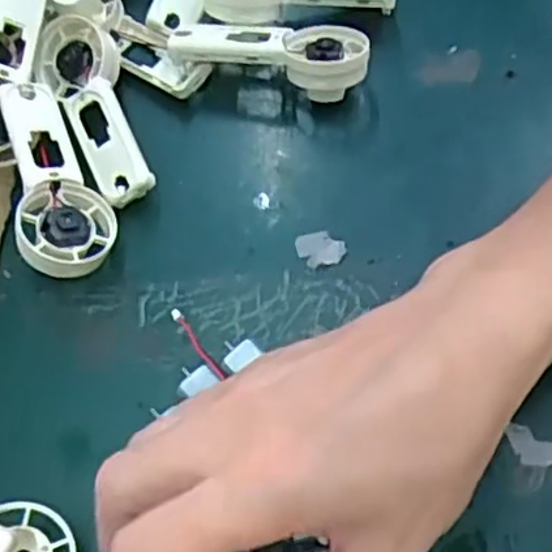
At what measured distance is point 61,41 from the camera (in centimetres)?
38.1

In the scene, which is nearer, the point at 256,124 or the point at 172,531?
the point at 172,531

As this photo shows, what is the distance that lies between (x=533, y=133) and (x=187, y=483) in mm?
247

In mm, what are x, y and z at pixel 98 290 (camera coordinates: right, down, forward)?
(-77, 6, 354)

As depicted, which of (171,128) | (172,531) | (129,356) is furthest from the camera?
(171,128)

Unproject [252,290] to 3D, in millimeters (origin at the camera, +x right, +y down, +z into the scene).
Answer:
(-10, 6, 348)

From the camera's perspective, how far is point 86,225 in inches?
13.61

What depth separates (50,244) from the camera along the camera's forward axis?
335 mm

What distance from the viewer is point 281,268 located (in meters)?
0.351

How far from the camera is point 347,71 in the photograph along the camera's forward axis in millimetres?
356

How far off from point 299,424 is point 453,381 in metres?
0.047

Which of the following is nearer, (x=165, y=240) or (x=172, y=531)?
(x=172, y=531)

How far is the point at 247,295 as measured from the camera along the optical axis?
1.140 ft

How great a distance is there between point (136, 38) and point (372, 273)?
0.171m

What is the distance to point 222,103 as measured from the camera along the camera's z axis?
15.72 inches

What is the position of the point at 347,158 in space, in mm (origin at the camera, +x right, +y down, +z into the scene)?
(35, -56, 377)

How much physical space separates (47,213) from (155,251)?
0.048 metres

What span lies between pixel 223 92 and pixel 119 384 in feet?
0.515

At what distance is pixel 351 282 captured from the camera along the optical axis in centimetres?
34.6

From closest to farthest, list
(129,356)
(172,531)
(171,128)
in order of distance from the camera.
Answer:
(172,531), (129,356), (171,128)

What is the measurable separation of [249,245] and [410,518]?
0.171 metres

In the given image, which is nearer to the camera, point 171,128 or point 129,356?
point 129,356

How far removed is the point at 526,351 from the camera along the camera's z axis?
0.771 feet
